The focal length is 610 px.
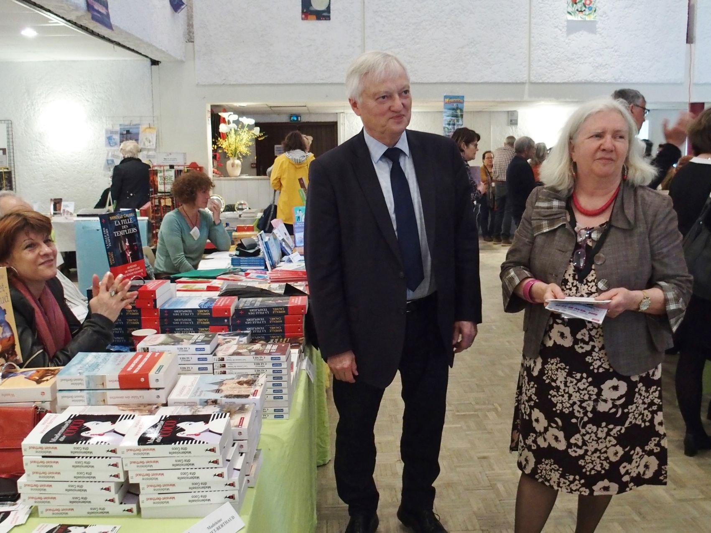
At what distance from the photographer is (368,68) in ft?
5.99

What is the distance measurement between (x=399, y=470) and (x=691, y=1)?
30.7ft

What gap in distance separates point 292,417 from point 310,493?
1.90ft

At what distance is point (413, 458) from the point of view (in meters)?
2.20

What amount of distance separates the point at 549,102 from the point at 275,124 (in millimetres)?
5592

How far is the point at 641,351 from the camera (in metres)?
1.74

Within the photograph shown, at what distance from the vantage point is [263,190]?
30.6 feet

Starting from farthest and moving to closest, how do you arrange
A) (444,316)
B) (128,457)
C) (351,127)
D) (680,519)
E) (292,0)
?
(351,127), (292,0), (680,519), (444,316), (128,457)

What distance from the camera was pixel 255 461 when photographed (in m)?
1.39

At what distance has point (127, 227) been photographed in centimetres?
241

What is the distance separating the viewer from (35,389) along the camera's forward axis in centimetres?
139

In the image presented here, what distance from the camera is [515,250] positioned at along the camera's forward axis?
193 centimetres

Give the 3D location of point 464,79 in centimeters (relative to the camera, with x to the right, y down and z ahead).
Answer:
(159, -273, 880)

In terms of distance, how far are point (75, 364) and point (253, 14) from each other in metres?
8.06

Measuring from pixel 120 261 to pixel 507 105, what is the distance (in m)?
8.97

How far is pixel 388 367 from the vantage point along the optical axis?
1.93 m

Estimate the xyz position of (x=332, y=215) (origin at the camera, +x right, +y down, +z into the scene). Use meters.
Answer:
(-0.07, -0.16, 1.88)

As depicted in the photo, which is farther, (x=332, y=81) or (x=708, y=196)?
(x=332, y=81)

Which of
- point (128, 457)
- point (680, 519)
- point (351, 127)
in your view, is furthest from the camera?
point (351, 127)

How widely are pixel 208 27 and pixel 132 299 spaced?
24.4 feet

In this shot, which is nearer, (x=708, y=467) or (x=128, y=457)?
(x=128, y=457)

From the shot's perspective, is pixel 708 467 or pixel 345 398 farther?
pixel 708 467

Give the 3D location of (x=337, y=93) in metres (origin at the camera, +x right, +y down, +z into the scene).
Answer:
(-0.26, -2.50, 8.73)
